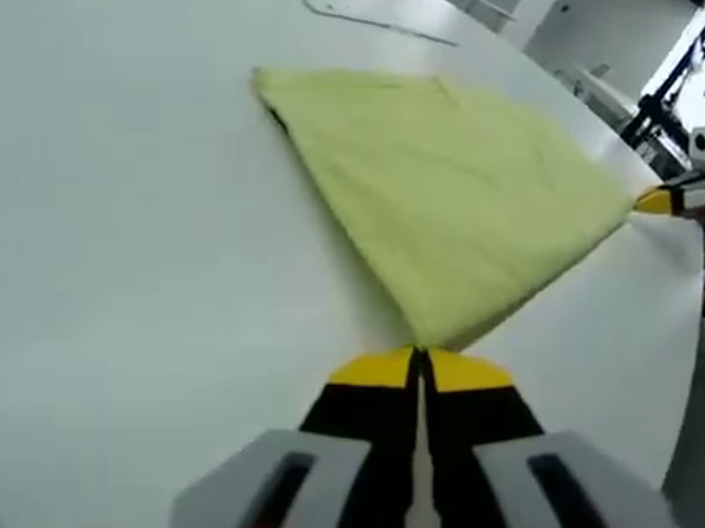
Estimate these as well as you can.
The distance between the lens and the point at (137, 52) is 194 millimeters.
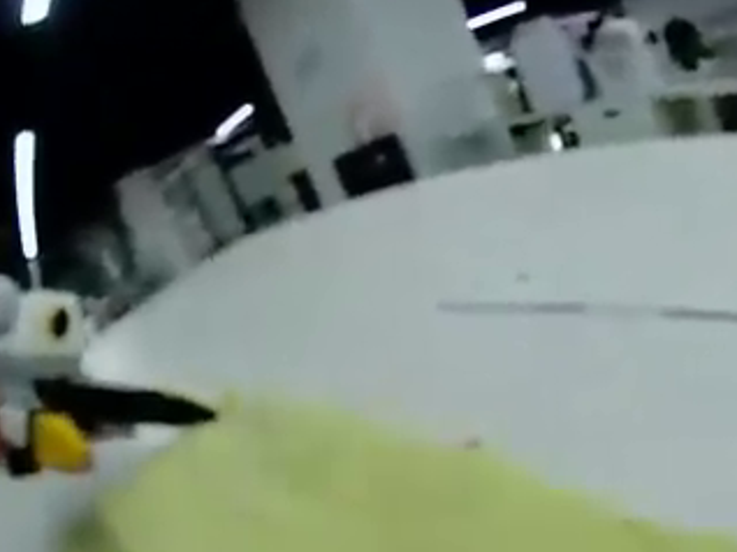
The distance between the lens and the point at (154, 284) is 5364 millimeters.
